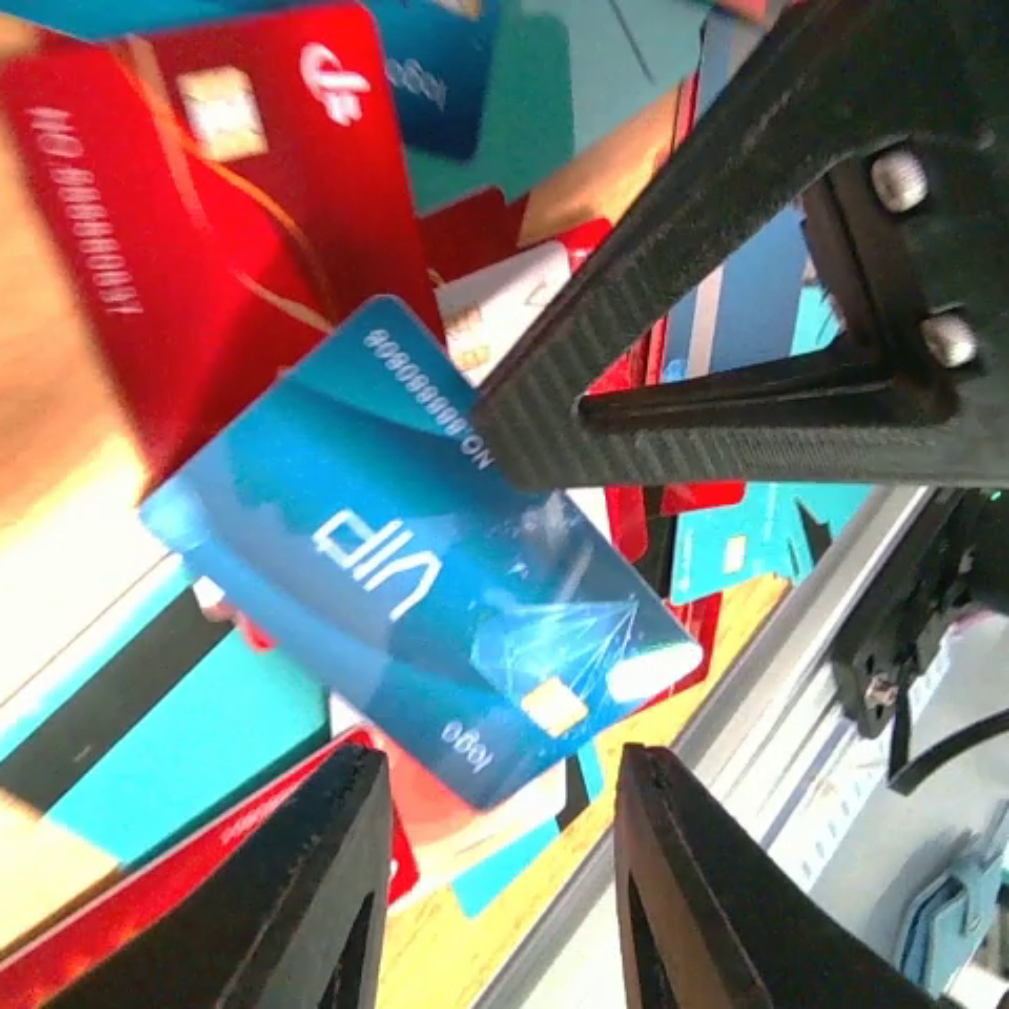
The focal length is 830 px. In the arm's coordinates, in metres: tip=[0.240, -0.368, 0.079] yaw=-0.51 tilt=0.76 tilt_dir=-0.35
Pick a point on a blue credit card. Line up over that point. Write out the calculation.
Blue credit card: at (455, 600)
Spot straight below the gripper: (274, 621)
Offset right in the picture ≈ 0.025 m
Offset up in the picture ≈ 0.001 m
Picture right, in the arm's axes = (cos(yaw), sin(yaw)) = (cos(-0.51), sin(-0.51)) = (0.873, -0.488)
Picture up, in the arm's axes = (-sin(yaw), cos(yaw)) = (0.488, 0.873)
Move = offset right · picture right + offset up · picture up = 0.025 · (0.873, -0.488) + 0.001 · (0.488, 0.873) = (0.022, -0.011) m
Target = tip + move = (0.240, -0.368) + (0.022, -0.011) = (0.262, -0.379) m
Length of the move = √(0.022² + (-0.011)²) = 0.025 m
Already lined up (within 0.02 m)? 0.025 ≥ 0.02, so no
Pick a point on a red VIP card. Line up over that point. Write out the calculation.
Red VIP card: at (217, 173)
Spot straight below the gripper: (274, 621)
Offset right in the picture ≈ 0.001 m
Offset up in the picture ≈ 0.068 m
Picture right, in the arm's axes = (cos(yaw), sin(yaw)) = (cos(-0.51), sin(-0.51)) = (0.873, -0.488)
Picture up, in the arm's axes = (-sin(yaw), cos(yaw)) = (0.488, 0.873)
Move = offset right · picture right + offset up · picture up = 0.001 · (0.873, -0.488) + 0.068 · (0.488, 0.873) = (0.034, 0.059) m
Target = tip + move = (0.240, -0.368) + (0.034, 0.059) = (0.274, -0.309) m
Length of the move = √(0.034² + 0.059²) = 0.068 m
Already lined up (within 0.02 m)? 0.068 ≥ 0.02, so no
